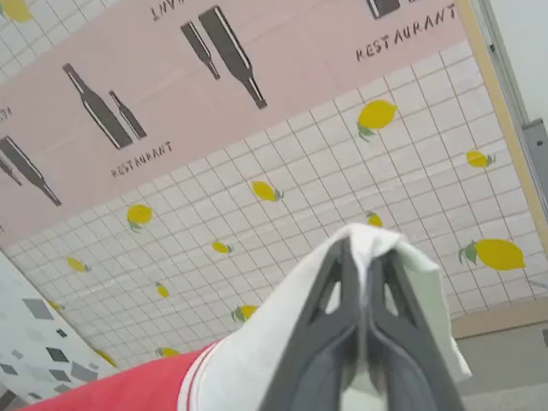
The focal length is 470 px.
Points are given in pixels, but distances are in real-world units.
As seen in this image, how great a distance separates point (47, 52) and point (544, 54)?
3.115ft

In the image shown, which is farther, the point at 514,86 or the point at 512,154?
the point at 514,86

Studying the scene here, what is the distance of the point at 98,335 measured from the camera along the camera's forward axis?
1.396 metres

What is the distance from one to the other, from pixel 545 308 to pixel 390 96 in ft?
1.782

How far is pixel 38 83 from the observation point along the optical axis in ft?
3.287

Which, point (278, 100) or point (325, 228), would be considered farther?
point (325, 228)

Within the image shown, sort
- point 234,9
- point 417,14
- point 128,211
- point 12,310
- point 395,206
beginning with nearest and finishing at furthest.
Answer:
point 417,14 < point 234,9 < point 395,206 < point 128,211 < point 12,310

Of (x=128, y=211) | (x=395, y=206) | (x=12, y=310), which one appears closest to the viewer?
(x=395, y=206)

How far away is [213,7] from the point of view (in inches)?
31.97

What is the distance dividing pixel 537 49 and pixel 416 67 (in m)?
0.287

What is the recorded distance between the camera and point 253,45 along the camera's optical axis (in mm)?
822

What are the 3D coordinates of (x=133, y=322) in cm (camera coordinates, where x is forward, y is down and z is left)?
(132.1, 31.4, 36.6)

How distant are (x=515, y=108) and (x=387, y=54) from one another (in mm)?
279

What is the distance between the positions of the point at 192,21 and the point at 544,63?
657 millimetres

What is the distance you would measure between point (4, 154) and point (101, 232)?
265 mm

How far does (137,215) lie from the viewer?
1.105m

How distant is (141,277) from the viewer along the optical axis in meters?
1.214

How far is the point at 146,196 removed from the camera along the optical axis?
1.070m

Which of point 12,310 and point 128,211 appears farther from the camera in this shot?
point 12,310

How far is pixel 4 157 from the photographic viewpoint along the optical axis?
1.139 meters

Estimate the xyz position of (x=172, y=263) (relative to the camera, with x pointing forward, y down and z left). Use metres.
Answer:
(1.157, 0.138, 0.234)

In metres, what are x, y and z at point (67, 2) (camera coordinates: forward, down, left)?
(0.892, -0.361, 0.362)

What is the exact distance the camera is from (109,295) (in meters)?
1.288
